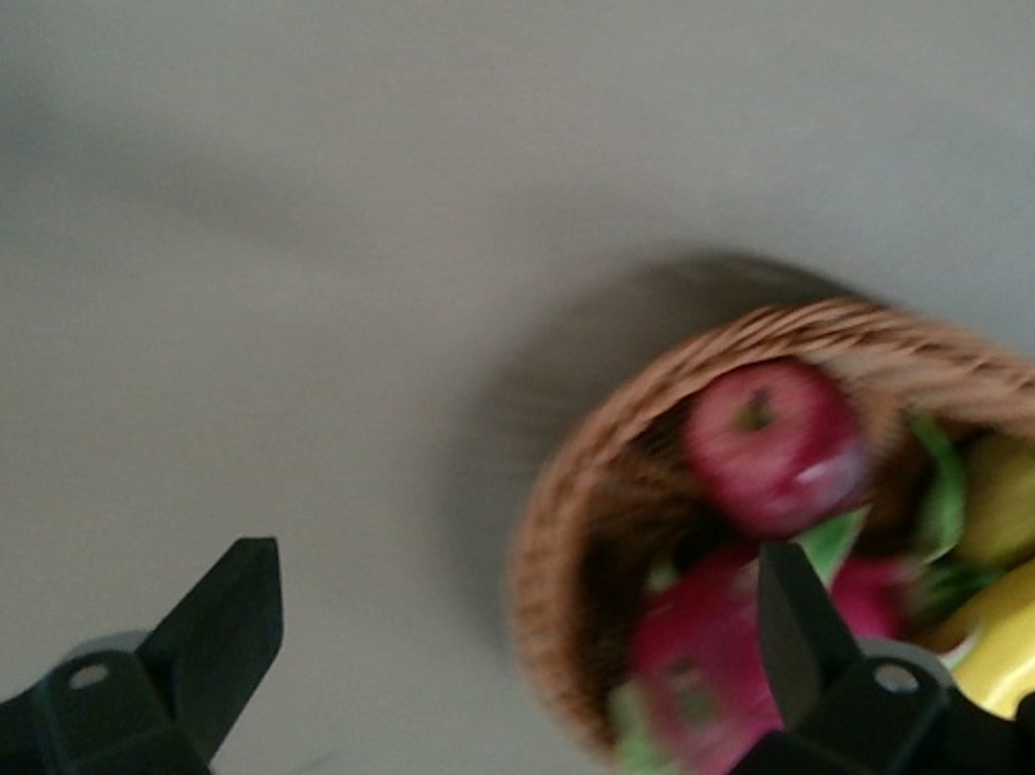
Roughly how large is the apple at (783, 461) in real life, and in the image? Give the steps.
Actual size: about 6.7 cm
Edges: (739, 367), (812, 523)
Size in pixels = sqrt((812 - 739)^2 + (523 - 367)^2) = 172 px
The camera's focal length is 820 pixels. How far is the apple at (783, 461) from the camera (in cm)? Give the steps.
Distance from the camera = focal length * actual size / size in pixels = 820 * 6.7 / 172 = 31.9 cm
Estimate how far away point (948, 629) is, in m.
0.34
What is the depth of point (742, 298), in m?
0.37
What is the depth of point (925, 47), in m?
0.35
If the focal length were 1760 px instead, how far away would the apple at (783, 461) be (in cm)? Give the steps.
Distance from the camera = focal length * actual size / size in pixels = 1760 * 6.7 / 172 = 68.6 cm
